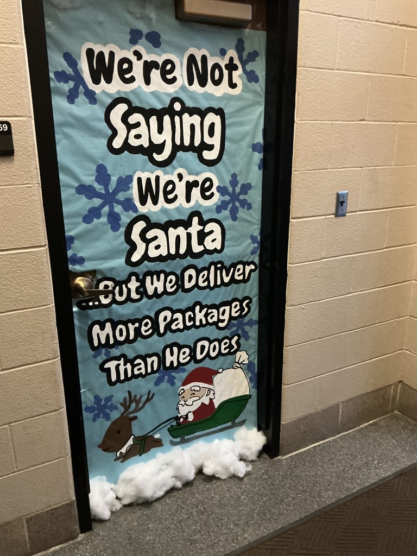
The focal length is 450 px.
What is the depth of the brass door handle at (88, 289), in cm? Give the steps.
Endpoints: (71, 290), (112, 290)
Actual size ≈ 15.4 cm
Apparent size = 112 - 71 = 41 px
Distance = focal length × actual size / apparent size = 450 × 15.4 / 41 = 169.0 cm
